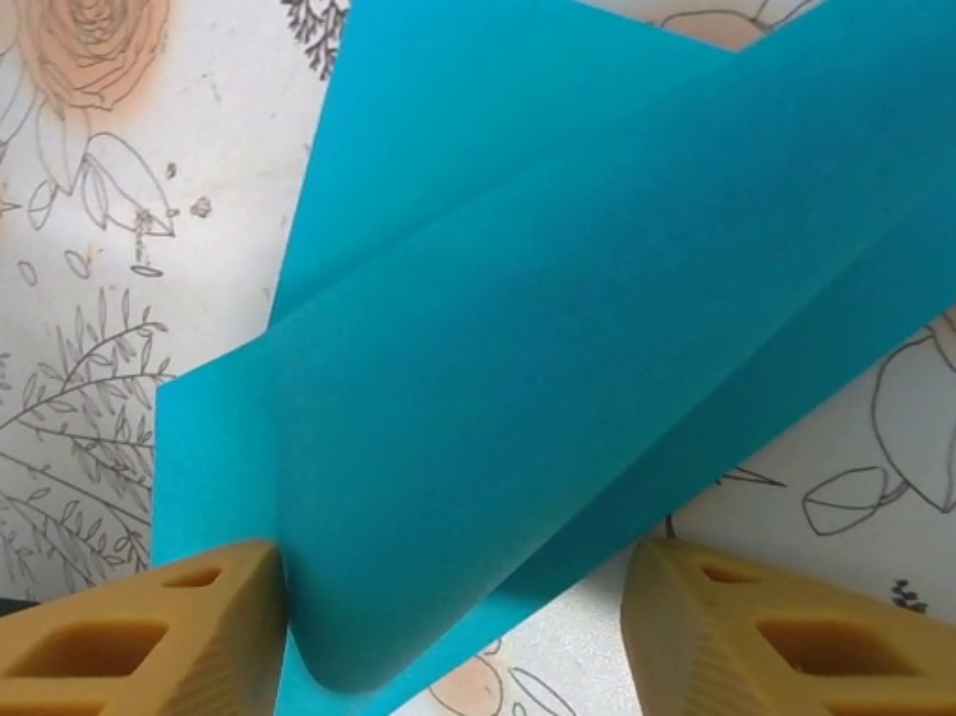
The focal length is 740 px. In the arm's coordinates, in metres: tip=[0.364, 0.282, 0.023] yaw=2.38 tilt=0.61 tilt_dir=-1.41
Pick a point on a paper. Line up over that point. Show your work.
Paper: at (533, 580)
Spot straight below the gripper: (462, 575)
Error right in the picture ≈ 0.007 m
Error up in the picture ≈ -0.002 m
Picture right, in the arm's axes = (cos(yaw), sin(yaw)) = (cos(2.38), sin(2.38)) = (-0.724, 0.690)
Picture up, in the arm's axes = (-sin(yaw), cos(yaw)) = (-0.690, -0.724)
Move = error right · picture right + error up · picture up = 0.007 · (-0.724, 0.690) + (-0.002) · (-0.690, -0.724) = (-0.004, 0.006) m
Target = tip + move = (0.364, 0.282) + (-0.004, 0.006) = (0.360, 0.288) m
Distance to move = √((-0.004)² + 0.006²) = 0.007 m
Lined up already (within 0.02 m)? 0.007 < 0.02, so yes
